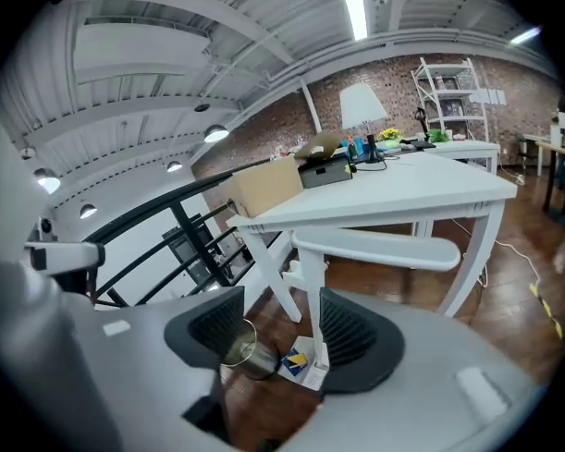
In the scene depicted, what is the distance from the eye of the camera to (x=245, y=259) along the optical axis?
6.009 m

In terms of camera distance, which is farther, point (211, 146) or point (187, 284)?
point (187, 284)

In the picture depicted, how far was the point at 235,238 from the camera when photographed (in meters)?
6.301

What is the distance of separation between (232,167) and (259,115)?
6.203 ft

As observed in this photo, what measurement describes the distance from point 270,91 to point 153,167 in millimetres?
4970

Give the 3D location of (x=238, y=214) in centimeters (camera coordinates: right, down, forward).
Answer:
(-16.8, -4.1, 51.3)

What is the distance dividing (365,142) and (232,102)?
340.6cm

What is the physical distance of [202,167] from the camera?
4927 millimetres

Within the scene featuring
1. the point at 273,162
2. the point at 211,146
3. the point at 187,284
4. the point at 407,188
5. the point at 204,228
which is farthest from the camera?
the point at 204,228

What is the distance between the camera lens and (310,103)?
7.424 feet

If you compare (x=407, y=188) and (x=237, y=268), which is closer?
(x=407, y=188)

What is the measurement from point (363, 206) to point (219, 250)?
6.836m

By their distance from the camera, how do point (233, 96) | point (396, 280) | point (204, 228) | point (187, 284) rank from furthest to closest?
point (204, 228) → point (187, 284) → point (233, 96) → point (396, 280)

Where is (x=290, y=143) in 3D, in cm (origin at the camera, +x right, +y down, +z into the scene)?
(20.8, -197.4, 305.3)

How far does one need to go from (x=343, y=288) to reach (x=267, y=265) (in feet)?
2.078

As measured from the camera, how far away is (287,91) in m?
2.361

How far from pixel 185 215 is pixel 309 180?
2.363 feet

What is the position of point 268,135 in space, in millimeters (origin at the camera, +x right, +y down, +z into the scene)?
(-345, -2311, 3170)

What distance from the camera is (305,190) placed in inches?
19.06

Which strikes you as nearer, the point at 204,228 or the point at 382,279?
the point at 382,279

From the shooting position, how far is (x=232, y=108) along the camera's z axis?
2810 millimetres

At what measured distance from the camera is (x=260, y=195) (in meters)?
0.401

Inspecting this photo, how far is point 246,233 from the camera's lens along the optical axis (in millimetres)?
524
